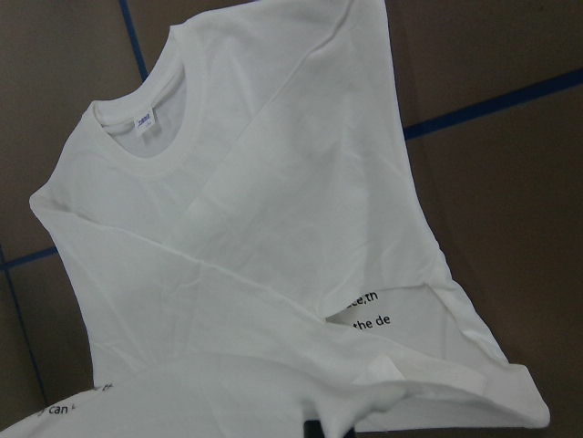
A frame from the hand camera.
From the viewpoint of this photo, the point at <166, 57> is 44.2 cm away.
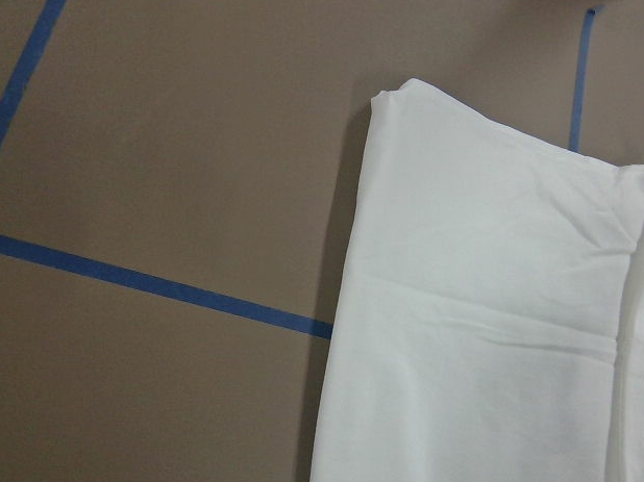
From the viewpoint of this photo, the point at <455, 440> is 32.1 cm away.
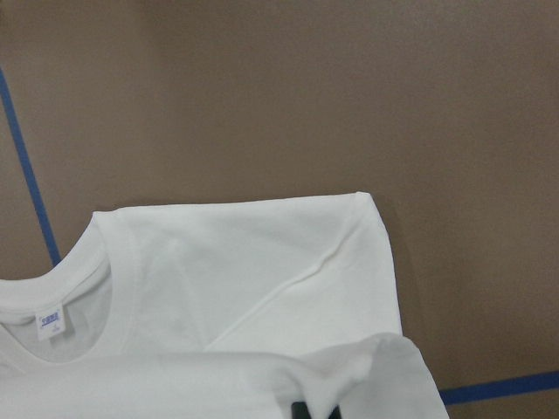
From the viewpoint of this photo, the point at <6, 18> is 33.1 cm away.
